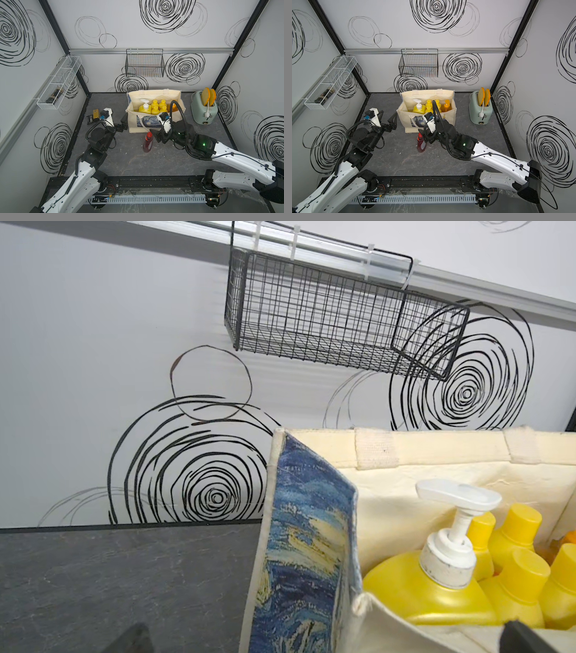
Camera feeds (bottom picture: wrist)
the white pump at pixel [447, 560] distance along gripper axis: 5 inches
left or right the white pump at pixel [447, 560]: right
